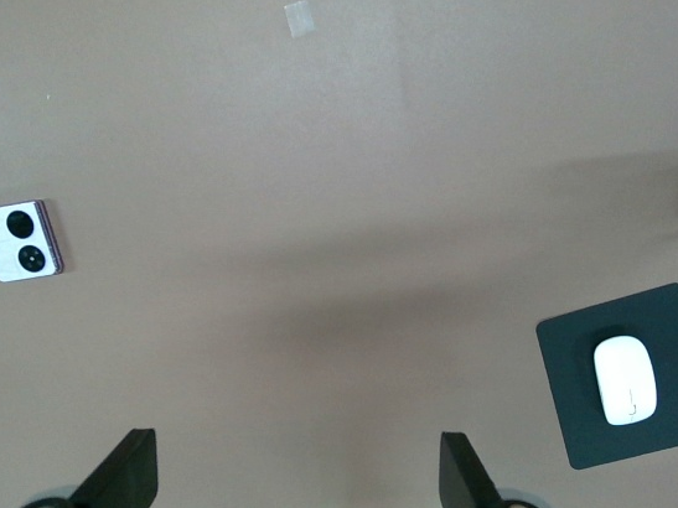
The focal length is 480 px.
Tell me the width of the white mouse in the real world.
5.7 cm
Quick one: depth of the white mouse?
52.6 cm
